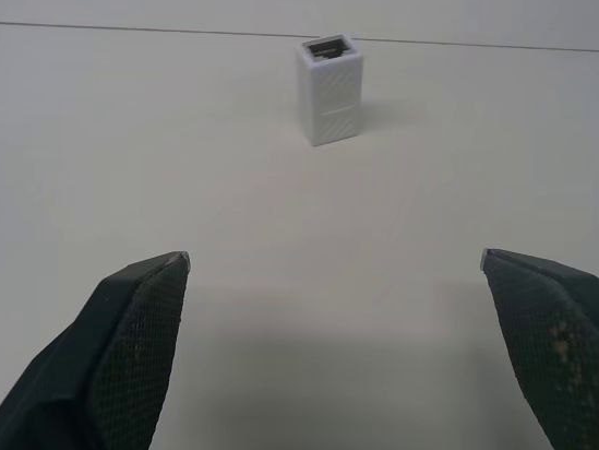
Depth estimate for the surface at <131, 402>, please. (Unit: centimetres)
6.8 cm
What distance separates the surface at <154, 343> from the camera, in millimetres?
78 mm
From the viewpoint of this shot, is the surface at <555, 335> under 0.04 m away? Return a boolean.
False
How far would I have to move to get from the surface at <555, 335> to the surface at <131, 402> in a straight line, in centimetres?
7.1 cm
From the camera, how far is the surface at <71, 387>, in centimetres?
5.6 cm
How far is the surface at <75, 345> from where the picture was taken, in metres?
0.062 m
